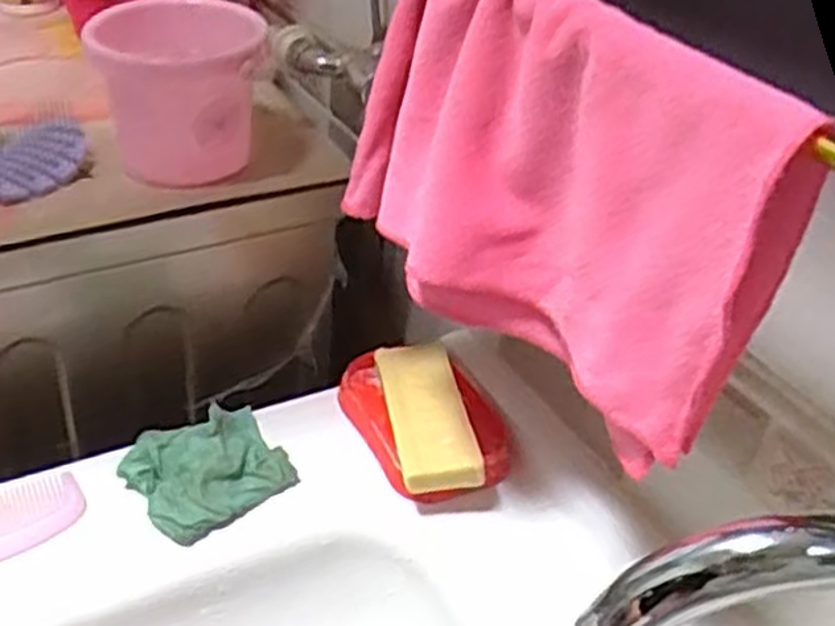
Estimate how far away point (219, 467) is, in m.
0.627
